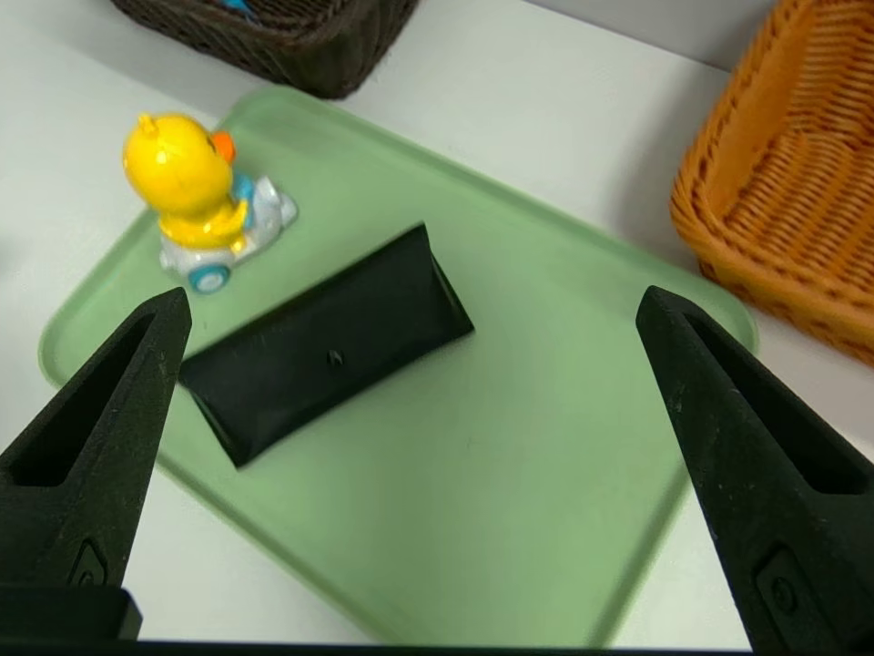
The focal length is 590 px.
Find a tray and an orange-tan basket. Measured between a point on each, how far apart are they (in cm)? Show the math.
Tray: pixel (462, 504), depth ~ 32.9 cm
Orange-tan basket: pixel (807, 188), depth ~ 36.2 cm
Gap in the image plane ~ 28.7 cm
Depth gap = 36.2 - 32.9 = 3.3 cm
Total distance = sqrt(gap in the image plane**2 + depth gap**2) = sqrt(28.7**2 + 3.3**2) = 28.9 cm
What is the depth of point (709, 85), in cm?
41.0
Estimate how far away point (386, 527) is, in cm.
33.0
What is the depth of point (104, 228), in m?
0.435
